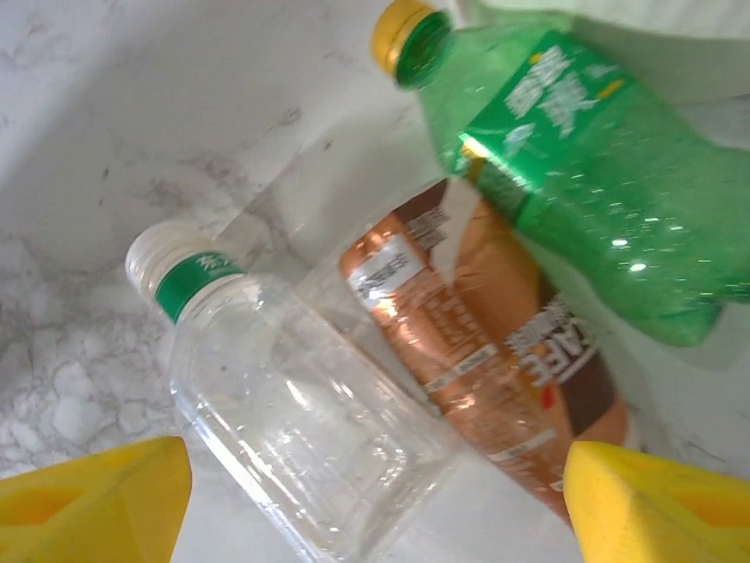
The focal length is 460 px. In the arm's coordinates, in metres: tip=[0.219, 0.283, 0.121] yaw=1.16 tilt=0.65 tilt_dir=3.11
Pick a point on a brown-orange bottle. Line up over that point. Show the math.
Brown-orange bottle: at (492, 352)
Going straight down, the gripper lands at: (427, 426)
Error right in the picture ≈ 0.021 m
Error up in the picture ≈ 0.023 m
Picture right, in the arm's axes = (cos(yaw), sin(yaw)) = (cos(1.16), sin(1.16)) = (0.399, 0.917)
Picture up, in the arm's axes = (-sin(yaw), cos(yaw)) = (-0.917, 0.399)
Move = error right × picture right + error up × picture up = 0.021 × (0.399, 0.917) + 0.023 × (-0.917, 0.399) = (-0.013, 0.028) m
Target = tip + move = (0.219, 0.283) + (-0.013, 0.028) = (0.206, 0.311) m
Length of the move = √((-0.013)² + 0.028²) = 0.031 m
Lined up before moving (within 0.02 m)? 0.031 ≥ 0.02, so no
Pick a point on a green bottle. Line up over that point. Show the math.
Green bottle: at (574, 176)
Going straight down, the gripper lands at: (427, 426)
Error right in the picture ≈ 0.047 m
Error up in the picture ≈ 0.076 m
Picture right, in the arm's axes = (cos(yaw), sin(yaw)) = (cos(1.16), sin(1.16)) = (0.399, 0.917)
Picture up, in the arm's axes = (-sin(yaw), cos(yaw)) = (-0.917, 0.399)
Move = error right × picture right + error up × picture up = 0.047 × (0.399, 0.917) + 0.076 × (-0.917, 0.399) = (-0.051, 0.073) m
Target = tip + move = (0.219, 0.283) + (-0.051, 0.073) = (0.168, 0.356) m
Length of the move = √((-0.051)² + 0.073²) = 0.089 m
Lined up before moving (within 0.02 m)? 0.089 ≥ 0.02, so no
